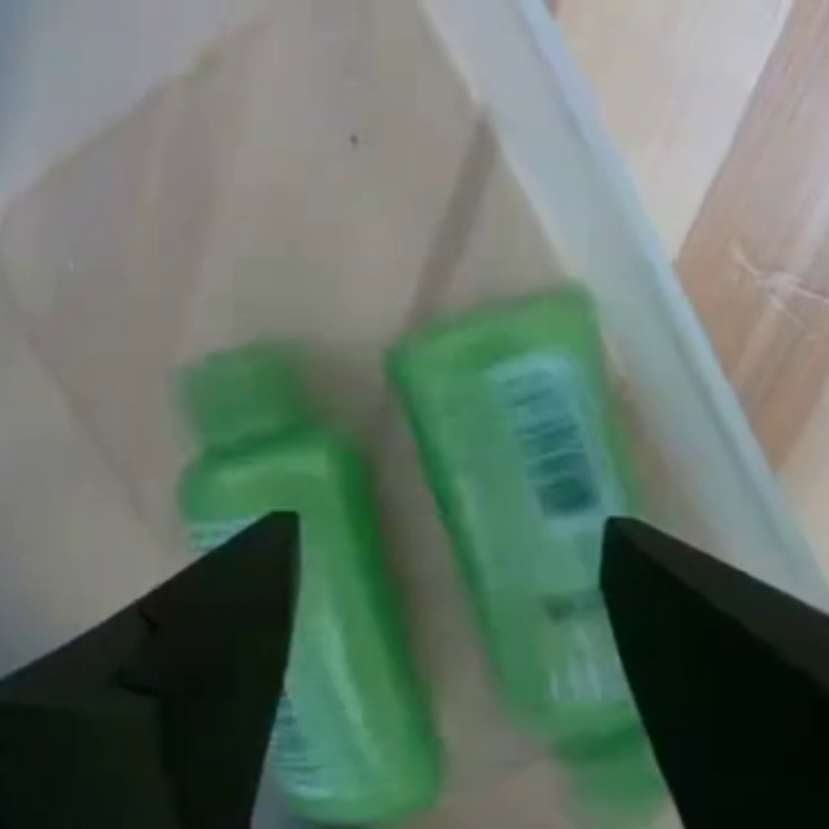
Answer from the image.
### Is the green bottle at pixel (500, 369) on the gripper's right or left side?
right

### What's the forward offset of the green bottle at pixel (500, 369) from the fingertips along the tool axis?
approx. 1.2 in

